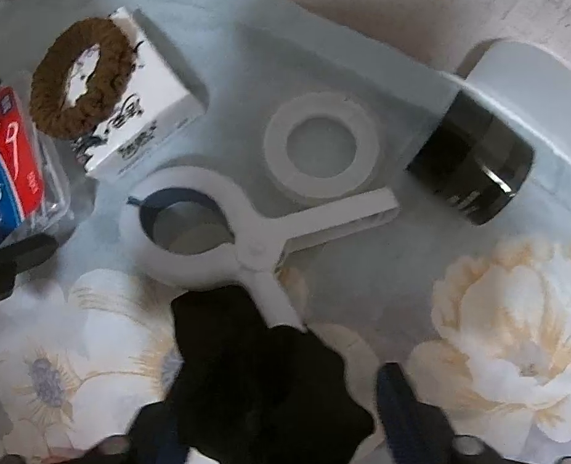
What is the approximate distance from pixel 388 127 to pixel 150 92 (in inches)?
3.13

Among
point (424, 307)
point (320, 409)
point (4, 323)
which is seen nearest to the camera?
point (320, 409)

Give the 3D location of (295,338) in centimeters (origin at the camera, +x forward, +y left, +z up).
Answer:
(9.6, -0.3, -2.8)

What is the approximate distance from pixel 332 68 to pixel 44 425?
0.609ft

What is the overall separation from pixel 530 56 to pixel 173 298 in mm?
152

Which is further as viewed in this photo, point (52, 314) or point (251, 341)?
point (52, 314)

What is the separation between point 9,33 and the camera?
0.490ft

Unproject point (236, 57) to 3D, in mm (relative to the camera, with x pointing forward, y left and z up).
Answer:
(127, 18, 64)

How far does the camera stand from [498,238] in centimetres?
11.1

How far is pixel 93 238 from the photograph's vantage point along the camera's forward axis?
130 millimetres

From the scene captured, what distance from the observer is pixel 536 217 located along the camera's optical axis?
0.110m

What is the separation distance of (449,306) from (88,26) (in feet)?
0.529

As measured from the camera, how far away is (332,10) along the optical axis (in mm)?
126

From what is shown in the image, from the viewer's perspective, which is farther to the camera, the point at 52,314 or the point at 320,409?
the point at 52,314

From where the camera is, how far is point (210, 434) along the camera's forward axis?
8.4 centimetres

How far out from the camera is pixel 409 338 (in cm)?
11.1

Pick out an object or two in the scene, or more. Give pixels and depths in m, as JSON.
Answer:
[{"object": "black scrunchie", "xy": [268, 408], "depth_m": 0.089}]

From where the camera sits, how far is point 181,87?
114 millimetres
